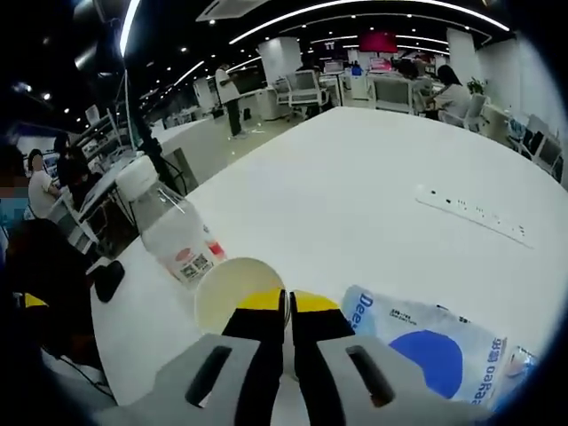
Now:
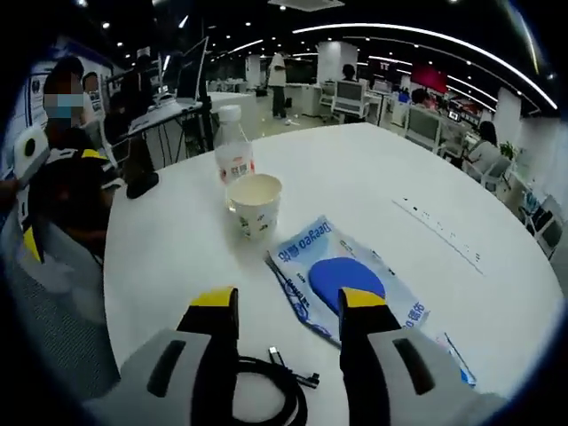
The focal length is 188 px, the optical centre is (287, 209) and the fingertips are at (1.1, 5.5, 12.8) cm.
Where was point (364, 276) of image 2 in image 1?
[438, 348]
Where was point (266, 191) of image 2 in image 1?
[256, 281]
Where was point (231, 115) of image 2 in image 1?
[133, 188]
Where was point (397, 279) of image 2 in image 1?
[471, 325]
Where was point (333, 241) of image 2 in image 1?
[381, 317]
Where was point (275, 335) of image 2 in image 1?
out of view
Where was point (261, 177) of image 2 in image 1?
[239, 263]
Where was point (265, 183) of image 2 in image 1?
[249, 270]
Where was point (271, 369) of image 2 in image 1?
out of view
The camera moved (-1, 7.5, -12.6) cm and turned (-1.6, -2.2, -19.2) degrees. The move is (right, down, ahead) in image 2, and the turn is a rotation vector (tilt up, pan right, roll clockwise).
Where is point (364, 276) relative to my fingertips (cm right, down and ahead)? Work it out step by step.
In image 1: (438, 348)
Lens distortion: too large to triangulate
Estimated depth ≈ 21.9 cm
Right of the camera ≈ 10.0 cm
Down from the camera ≈ 8.7 cm
Offset = (right, down, depth) - fingertips = (10.0, 8.7, 21.9) - (1.1, 5.5, 12.8) = (8.9, 3.2, 9.1) cm
Between the fingers? no
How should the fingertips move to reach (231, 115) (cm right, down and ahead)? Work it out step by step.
In image 1: (133, 188)
Lens distortion: too large to triangulate
Estimated depth ≈ 22.4 cm
Right of the camera ≈ -7.6 cm
Down from the camera ≈ -12.7 cm
Offset = (right, down, depth) - fingertips = (-7.6, -12.7, 22.4) - (1.1, 5.5, 12.8) = (-8.7, -18.2, 9.6) cm
Between the fingers? no
